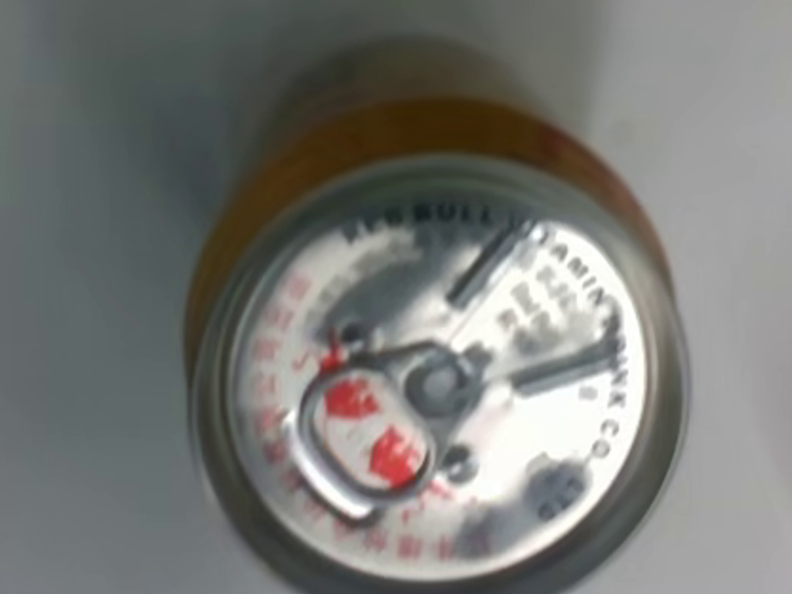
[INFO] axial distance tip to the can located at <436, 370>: 17 millimeters
